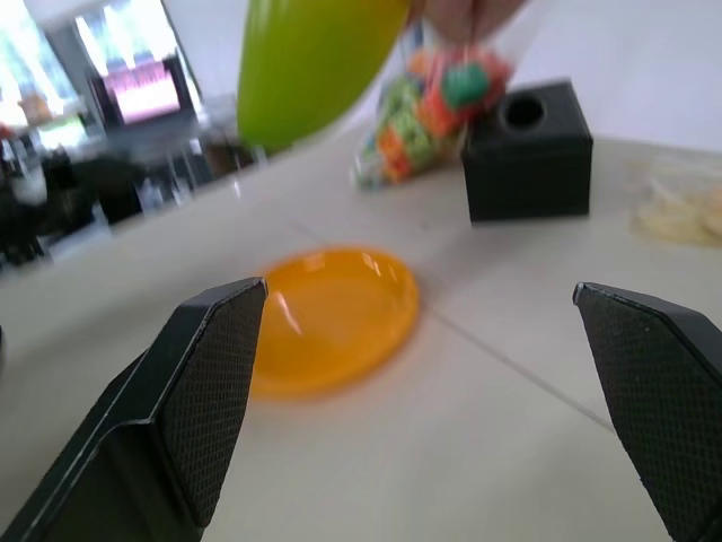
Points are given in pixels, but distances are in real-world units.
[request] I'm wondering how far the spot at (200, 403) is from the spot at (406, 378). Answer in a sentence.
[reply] The distance is about 11.1 inches.
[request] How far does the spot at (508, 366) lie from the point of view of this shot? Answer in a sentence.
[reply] It's 12.8 inches away.
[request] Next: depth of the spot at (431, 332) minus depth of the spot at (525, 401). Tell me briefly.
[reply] Roughly 2.9 inches farther from the camera.
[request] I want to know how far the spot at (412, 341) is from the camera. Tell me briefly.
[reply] About 14.4 inches from the camera.
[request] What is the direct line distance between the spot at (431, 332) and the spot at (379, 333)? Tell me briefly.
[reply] Approximately 1.7 inches.
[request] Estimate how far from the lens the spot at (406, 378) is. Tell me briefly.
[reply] Depth: 13.2 inches.
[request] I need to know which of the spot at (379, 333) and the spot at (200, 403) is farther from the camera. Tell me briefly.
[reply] Probably the spot at (379, 333).
